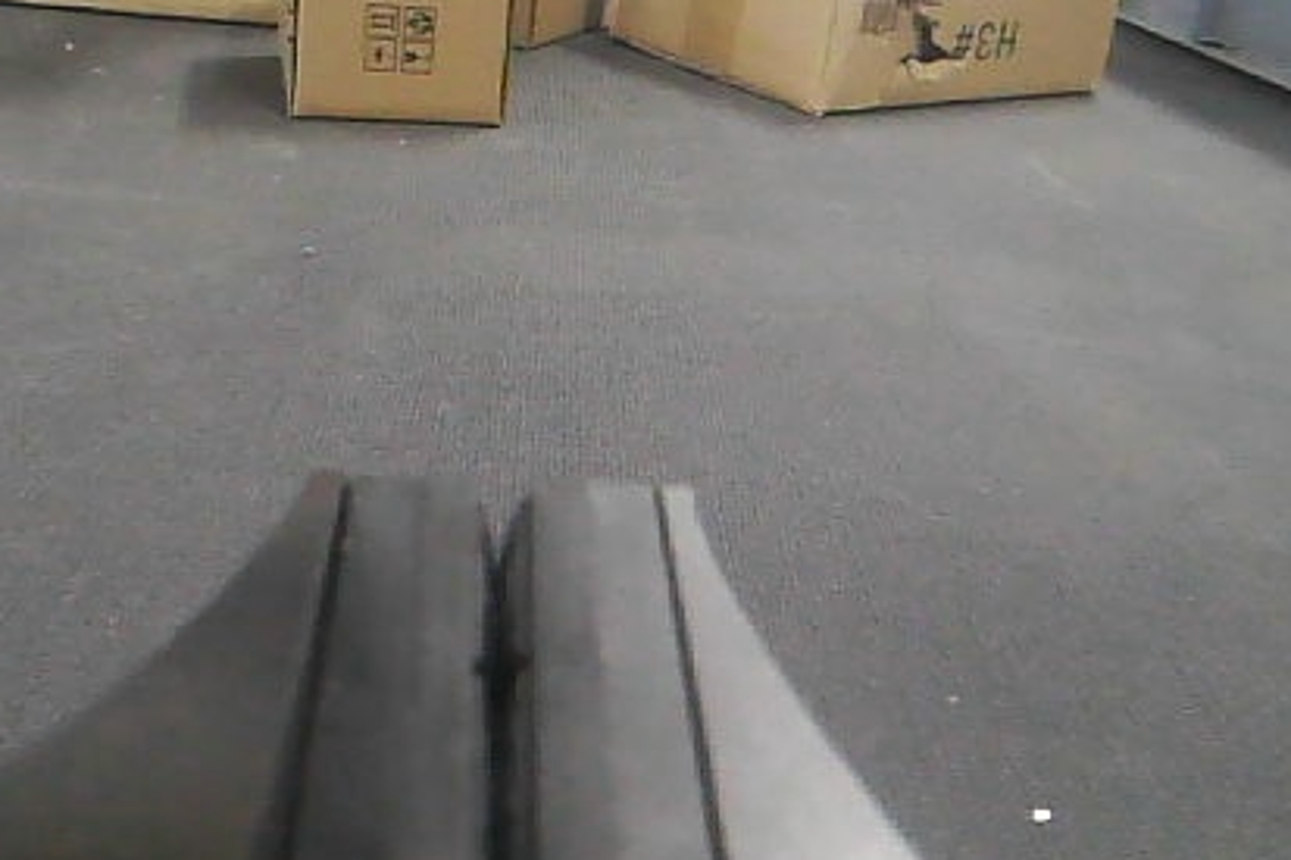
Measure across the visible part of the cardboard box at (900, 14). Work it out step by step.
True span ≈ 32.3 cm
Opposite edges: (608, 9), (1114, 18)
Span in the image = √((1114 - 608)² + (18 - 9)²) = 506 px
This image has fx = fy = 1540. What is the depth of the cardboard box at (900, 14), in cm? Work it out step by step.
Distance = focal length · true span / span in the image = 1540 · 32.3 / 506 = 98.3 cm
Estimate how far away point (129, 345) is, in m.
0.518
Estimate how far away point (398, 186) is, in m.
0.708
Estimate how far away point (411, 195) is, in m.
0.700
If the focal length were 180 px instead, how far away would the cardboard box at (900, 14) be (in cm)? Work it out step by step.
Distance = focal length · true span / span in the image = 180 · 32.3 / 506 = 11.5 cm
